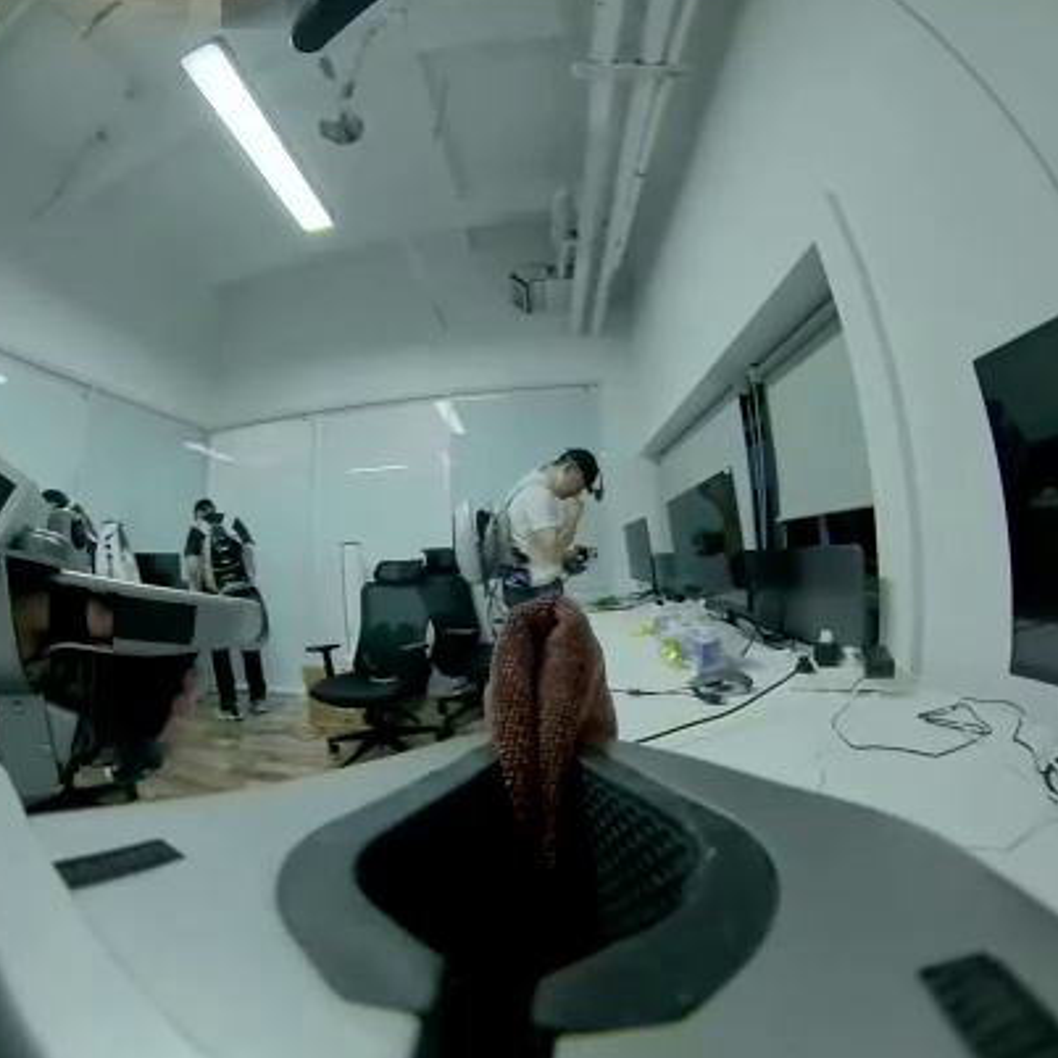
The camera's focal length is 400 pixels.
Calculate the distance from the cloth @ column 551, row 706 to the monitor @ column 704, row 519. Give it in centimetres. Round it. 117 centimetres
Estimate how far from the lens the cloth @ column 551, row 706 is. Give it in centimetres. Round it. 7 centimetres
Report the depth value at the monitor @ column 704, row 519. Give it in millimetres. 1136 millimetres
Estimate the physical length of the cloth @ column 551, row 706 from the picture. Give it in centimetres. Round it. 5 centimetres
